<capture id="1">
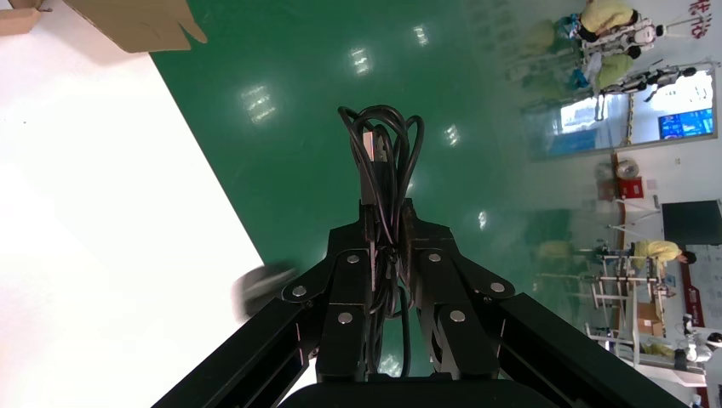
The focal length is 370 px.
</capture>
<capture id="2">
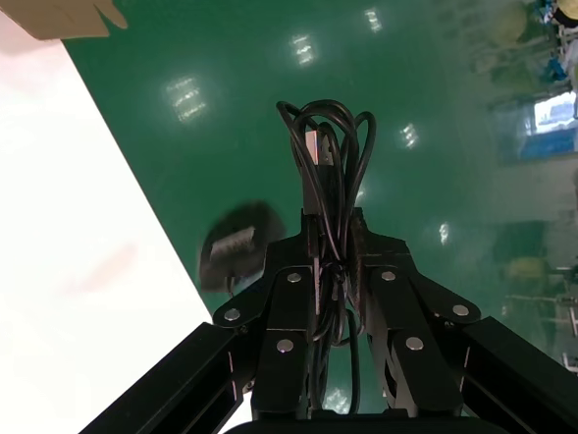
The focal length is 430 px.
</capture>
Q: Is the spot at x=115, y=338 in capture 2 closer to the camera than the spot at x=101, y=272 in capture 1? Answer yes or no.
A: no
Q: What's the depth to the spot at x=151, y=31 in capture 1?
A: 37.7 centimetres
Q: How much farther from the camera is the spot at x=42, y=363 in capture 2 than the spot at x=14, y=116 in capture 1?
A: 6.3 centimetres
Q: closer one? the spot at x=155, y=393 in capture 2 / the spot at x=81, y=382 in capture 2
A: the spot at x=155, y=393 in capture 2
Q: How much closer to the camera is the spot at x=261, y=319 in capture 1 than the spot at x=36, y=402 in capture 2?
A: 25.7 centimetres
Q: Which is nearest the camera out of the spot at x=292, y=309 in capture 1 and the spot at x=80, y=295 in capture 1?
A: the spot at x=292, y=309 in capture 1
